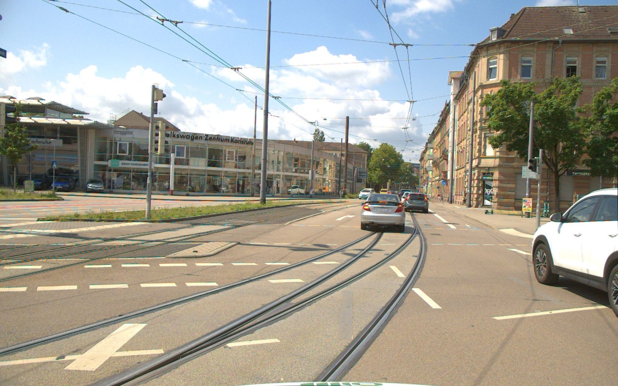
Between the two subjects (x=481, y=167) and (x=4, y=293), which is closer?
(x=4, y=293)

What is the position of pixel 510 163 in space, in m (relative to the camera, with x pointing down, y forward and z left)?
(-2.35, 49.45, -18.66)

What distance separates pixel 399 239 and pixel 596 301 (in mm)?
8653

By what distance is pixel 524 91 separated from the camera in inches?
1596

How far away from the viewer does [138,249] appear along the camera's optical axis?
1152cm

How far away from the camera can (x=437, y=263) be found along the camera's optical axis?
11.1 meters

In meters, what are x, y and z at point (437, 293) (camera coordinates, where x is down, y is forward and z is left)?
(1.46, 7.68, -1.82)

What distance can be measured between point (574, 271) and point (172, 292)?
6244 mm

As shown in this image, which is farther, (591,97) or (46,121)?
(46,121)

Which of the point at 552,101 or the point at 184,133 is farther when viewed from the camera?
the point at 184,133

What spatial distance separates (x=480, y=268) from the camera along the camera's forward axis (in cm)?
1045

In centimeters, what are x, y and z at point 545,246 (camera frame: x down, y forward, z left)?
(97, 935, -417)

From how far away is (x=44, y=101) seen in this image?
2632 inches

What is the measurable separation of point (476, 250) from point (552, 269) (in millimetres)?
4668

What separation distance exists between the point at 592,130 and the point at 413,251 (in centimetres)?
4326

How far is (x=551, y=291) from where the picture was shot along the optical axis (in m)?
8.09

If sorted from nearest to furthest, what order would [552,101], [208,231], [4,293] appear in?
[4,293] → [208,231] → [552,101]

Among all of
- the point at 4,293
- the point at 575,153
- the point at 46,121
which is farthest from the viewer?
the point at 46,121

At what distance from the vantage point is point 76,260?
966cm

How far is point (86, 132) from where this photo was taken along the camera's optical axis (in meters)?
60.8

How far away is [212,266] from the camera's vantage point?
9552 mm

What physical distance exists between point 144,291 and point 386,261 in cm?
534

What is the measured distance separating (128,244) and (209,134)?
53.7 metres
